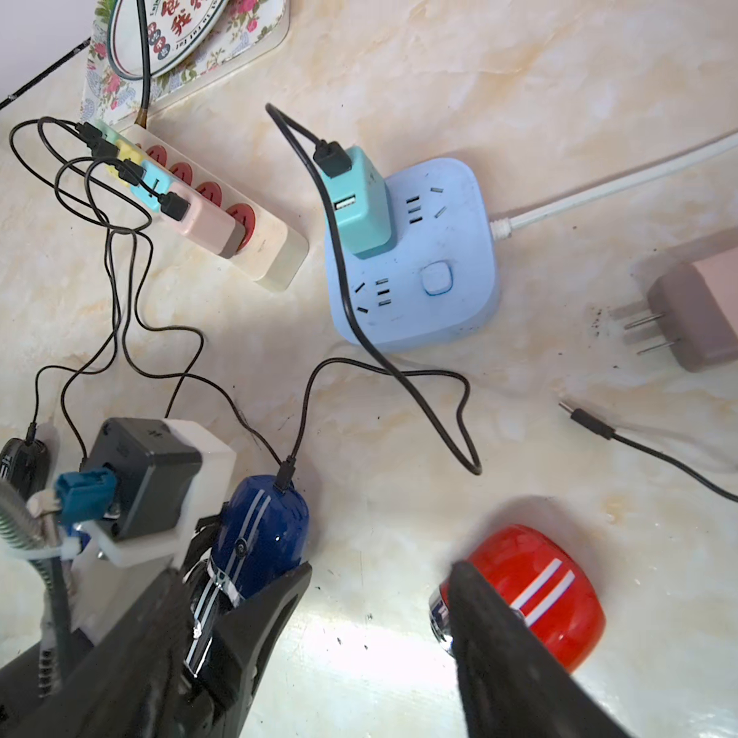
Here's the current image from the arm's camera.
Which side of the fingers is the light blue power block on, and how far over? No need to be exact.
Probably 0.06 m to the right.
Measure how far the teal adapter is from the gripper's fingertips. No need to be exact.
Looks like 0.17 m.
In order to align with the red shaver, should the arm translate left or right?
Right, as far as I can tell.
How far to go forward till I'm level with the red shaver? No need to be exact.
Estimated 0.06 m.
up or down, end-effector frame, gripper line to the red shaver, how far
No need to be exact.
0.08 m down relative to the gripper axis.
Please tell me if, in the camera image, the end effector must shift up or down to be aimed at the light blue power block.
Should be up.
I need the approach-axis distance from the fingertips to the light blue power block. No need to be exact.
Close to 0.16 m.
